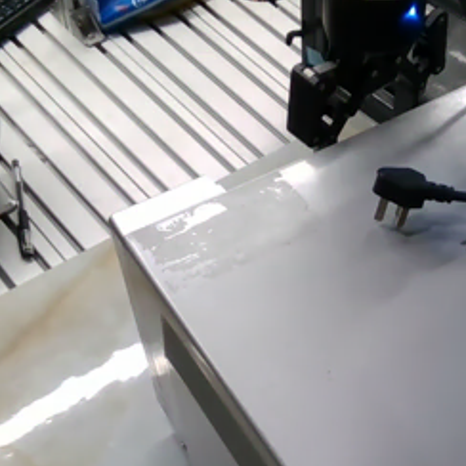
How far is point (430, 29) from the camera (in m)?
0.69
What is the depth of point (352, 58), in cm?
64.4
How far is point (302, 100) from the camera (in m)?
0.65
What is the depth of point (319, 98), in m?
0.65
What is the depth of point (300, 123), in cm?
67.1
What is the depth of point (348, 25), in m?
0.62
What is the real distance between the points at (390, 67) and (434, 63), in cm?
5.4
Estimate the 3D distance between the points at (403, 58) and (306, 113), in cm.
9.0
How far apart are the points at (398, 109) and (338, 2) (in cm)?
15.7
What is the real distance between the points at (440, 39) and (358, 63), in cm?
8.9
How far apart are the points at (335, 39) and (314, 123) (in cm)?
6.2
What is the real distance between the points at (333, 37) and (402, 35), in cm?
5.0
